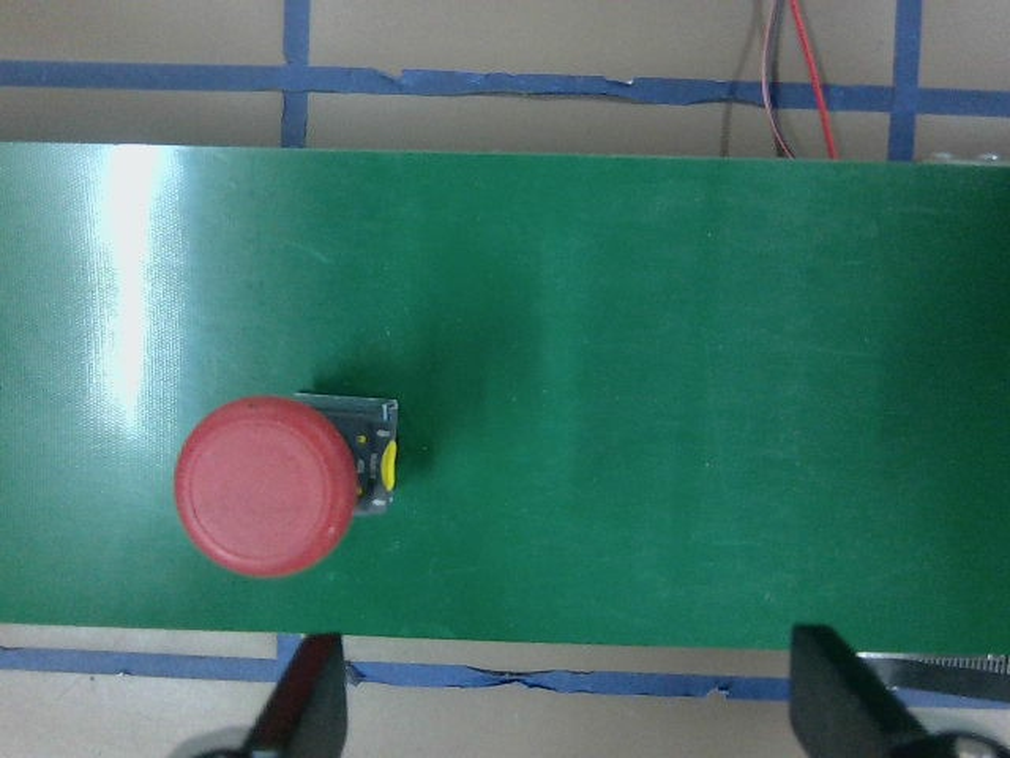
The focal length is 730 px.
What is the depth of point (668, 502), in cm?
22.5
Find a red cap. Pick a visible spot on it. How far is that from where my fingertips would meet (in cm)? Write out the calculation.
Where the fingertips would meet: at (562, 643), depth ≈ 16.0 cm
Red cap: at (264, 472), depth ≈ 15.7 cm
Forward = object depth − fingertip depth = 15.7 − 16.0 = -0.3 cm
Right of the fingertips ≈ -6.4 cm
Down from the fingertips ≈ -3.8 cm
Distance = √(forward² + right² + down²) = √((-0.3)² + (-6.4)² + (-3.8)²) = 7.4 cm
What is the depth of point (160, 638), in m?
0.31
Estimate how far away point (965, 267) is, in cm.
21.8
